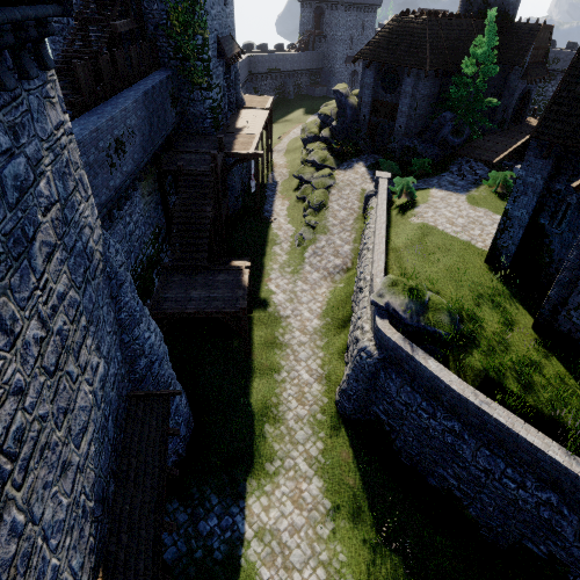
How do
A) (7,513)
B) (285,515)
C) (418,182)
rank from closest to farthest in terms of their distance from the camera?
(7,513) < (285,515) < (418,182)

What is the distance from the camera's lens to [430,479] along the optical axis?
12891 millimetres

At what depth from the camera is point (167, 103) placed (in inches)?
832

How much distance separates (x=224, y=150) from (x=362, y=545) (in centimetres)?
2058

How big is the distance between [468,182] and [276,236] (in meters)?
13.8

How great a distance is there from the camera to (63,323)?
286 inches

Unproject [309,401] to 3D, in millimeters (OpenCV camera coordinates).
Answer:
(897, 4758, 16542)

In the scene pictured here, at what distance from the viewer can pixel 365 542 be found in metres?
12.7

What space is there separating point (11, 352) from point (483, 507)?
12868mm

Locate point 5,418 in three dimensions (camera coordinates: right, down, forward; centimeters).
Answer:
(-370, 164, 528)

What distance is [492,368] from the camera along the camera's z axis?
11.9m

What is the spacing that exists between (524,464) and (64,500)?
442 inches

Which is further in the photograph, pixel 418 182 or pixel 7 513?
pixel 418 182

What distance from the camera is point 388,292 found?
14.0m

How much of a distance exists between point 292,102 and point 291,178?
33251mm

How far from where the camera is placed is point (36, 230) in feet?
21.2

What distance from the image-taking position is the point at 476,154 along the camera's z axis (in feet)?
93.2

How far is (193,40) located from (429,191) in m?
17.6

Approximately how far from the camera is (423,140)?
93.1 ft

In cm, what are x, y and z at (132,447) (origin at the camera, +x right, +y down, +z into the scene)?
(-389, 388, 999)

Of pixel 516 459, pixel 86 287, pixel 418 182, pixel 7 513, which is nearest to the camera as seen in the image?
pixel 7 513

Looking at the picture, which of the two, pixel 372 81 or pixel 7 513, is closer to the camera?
pixel 7 513

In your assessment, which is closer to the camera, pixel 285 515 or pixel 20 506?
pixel 20 506
